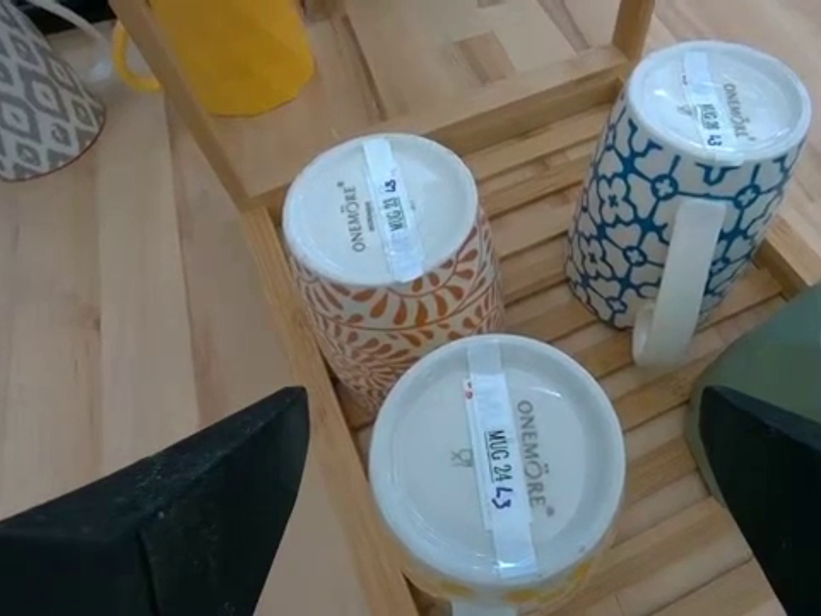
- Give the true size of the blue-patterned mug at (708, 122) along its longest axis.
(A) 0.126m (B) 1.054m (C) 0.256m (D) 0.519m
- A
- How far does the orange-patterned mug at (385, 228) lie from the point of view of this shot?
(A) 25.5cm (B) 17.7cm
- B
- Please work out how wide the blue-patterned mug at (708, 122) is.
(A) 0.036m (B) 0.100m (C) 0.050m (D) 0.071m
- D
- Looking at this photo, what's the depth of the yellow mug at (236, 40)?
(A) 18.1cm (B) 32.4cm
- B
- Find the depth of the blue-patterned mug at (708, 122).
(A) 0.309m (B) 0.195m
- B
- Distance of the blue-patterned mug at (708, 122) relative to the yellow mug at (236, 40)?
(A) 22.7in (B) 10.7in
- B
